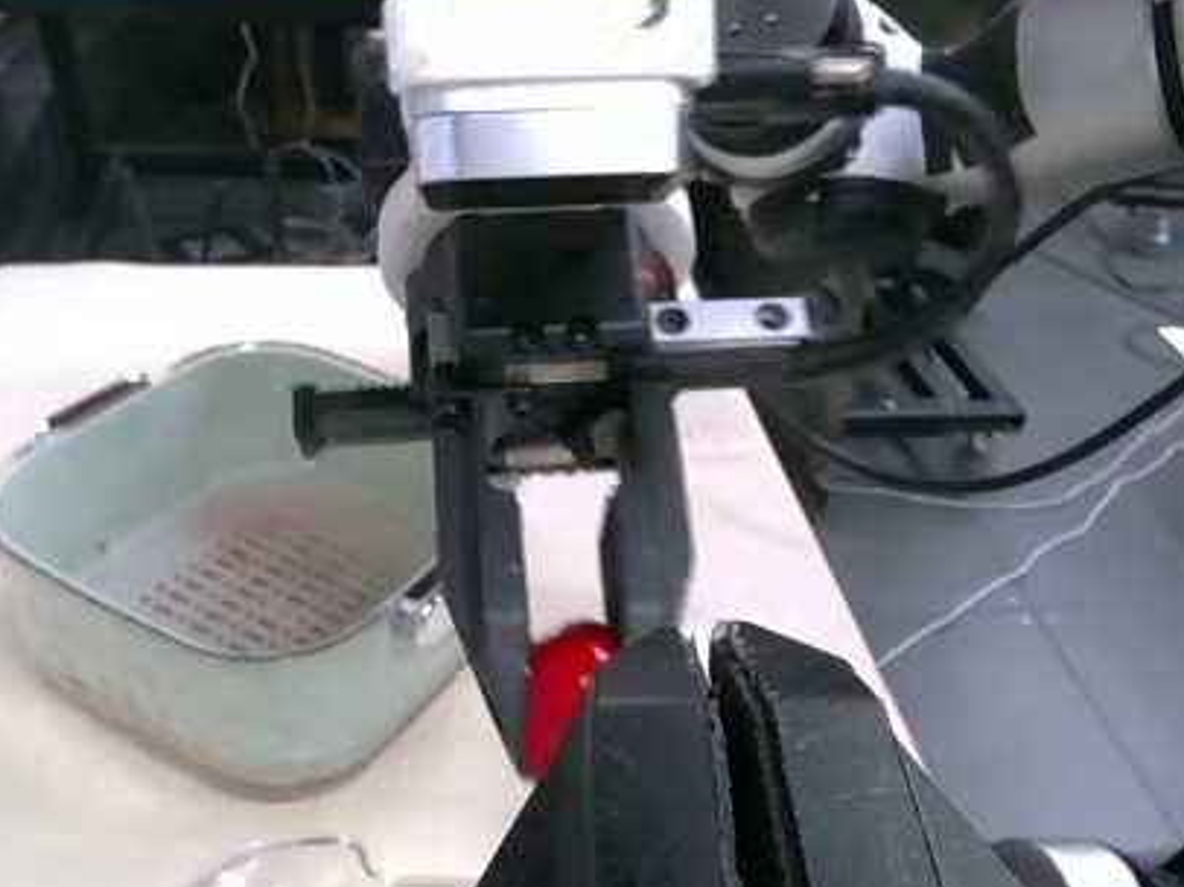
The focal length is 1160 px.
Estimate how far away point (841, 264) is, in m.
0.353
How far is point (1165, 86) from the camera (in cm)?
32.0
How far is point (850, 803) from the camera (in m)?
0.069
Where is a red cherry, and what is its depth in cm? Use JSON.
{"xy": [567, 663], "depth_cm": 20.7}
